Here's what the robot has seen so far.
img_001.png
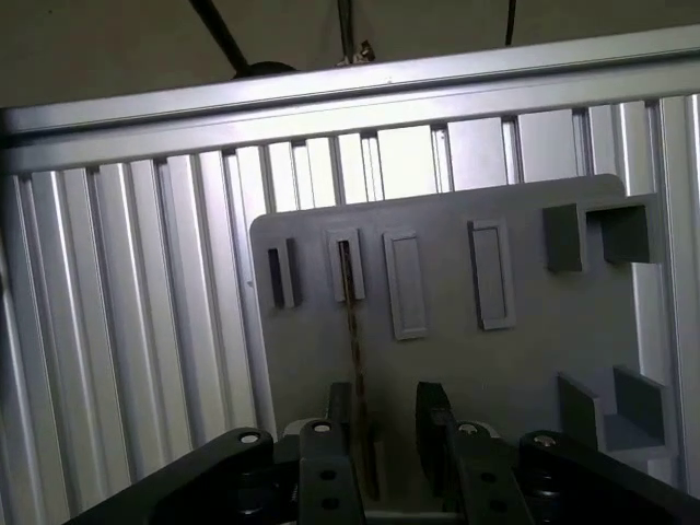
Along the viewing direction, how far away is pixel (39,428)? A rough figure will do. Roughly 255 millimetres
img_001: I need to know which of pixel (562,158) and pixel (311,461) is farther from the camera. Pixel (562,158)
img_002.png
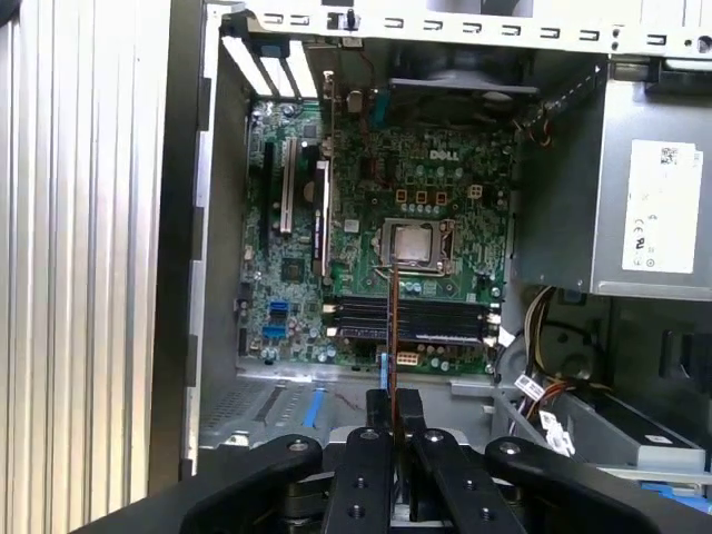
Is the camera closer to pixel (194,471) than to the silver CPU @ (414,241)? Yes
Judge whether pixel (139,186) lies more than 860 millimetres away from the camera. No
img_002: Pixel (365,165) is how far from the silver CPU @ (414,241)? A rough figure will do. Roughly 84 millimetres
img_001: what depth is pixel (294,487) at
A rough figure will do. Roughly 107 millimetres
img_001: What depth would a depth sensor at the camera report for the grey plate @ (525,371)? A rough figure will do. Roughly 240 millimetres
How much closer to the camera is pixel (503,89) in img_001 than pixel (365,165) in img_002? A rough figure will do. 166 millimetres
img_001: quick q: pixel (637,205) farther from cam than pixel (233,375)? No
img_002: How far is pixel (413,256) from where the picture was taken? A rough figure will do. Roughly 404 millimetres
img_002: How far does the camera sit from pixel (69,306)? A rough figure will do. Roughly 433 millimetres
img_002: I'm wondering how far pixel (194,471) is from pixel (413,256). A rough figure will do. Roughly 245 millimetres
